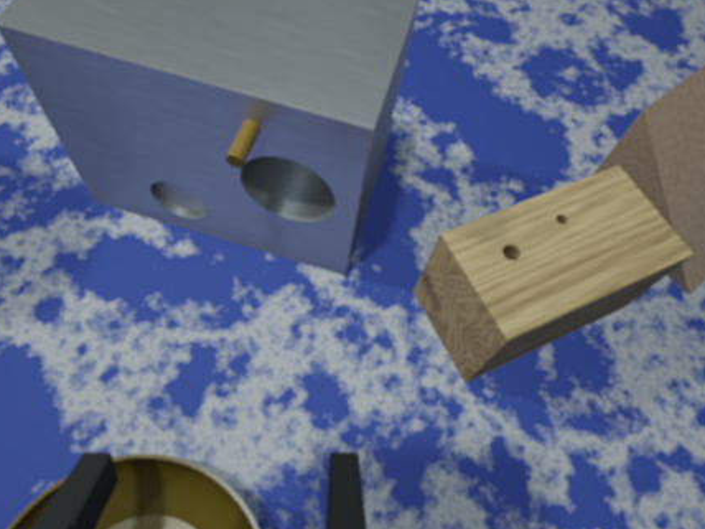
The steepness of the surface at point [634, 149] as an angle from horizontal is 90 deg.
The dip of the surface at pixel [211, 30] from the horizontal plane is 0 deg.
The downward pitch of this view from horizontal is 61 deg.
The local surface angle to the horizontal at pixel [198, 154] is 90 deg.
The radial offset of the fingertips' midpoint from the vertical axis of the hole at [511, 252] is 122 mm.
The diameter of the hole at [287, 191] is 37 mm.
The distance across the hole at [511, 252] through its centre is 7 mm.
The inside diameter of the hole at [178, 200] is 24 mm.
